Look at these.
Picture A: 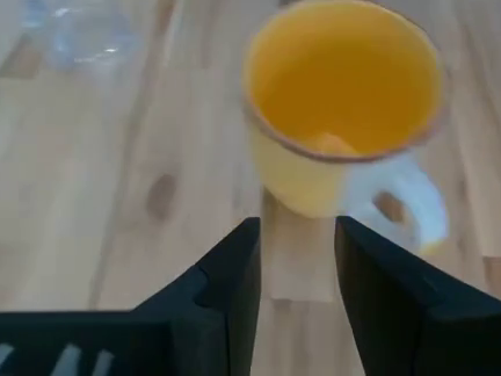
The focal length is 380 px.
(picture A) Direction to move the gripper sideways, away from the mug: left.
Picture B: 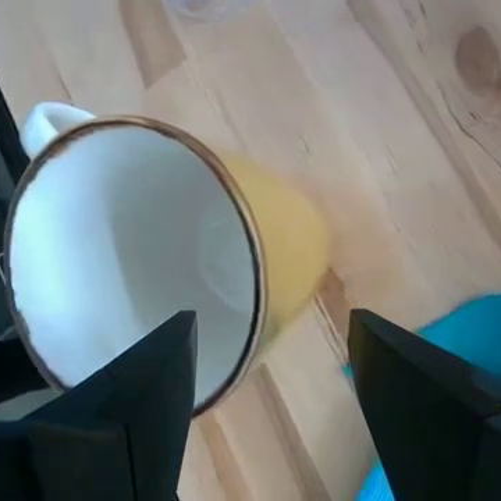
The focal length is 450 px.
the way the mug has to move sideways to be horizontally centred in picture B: right.
